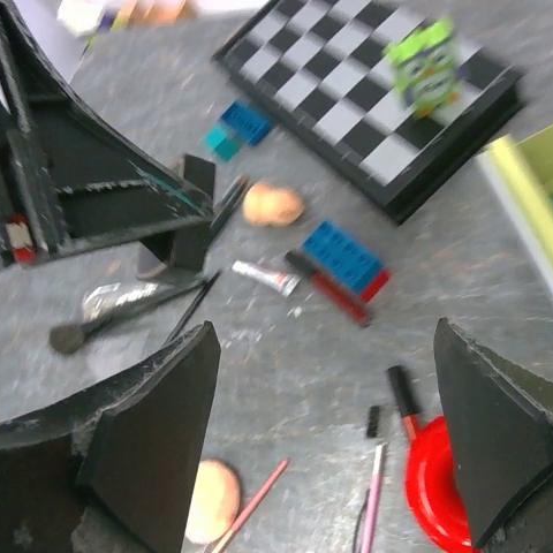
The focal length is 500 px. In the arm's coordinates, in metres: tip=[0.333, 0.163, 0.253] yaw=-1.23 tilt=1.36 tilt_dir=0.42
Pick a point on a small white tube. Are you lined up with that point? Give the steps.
Small white tube: pixel (280, 281)
Spot straight below the gripper: (456, 441)
Error right in the image: about -0.141 m
Error up in the image: about 0.145 m
Image right, in the arm's axes = (cos(yaw), sin(yaw)) = (cos(-1.23), sin(-1.23)) = (0.334, -0.942)
Image up, in the arm's axes = (-sin(yaw), cos(yaw)) = (0.942, 0.334)
Move = error right * image right + error up * image up = -0.141 * (0.334, -0.942) + 0.145 * (0.942, 0.334) = (0.089, 0.181) m
Target = tip + move = (0.333, 0.163) + (0.089, 0.181) = (0.422, 0.344) m
Distance to move = sqrt(0.089^2 + 0.181^2) = 0.202 m
Lined up (within 0.02 m)? 0.202 >= 0.02, so no
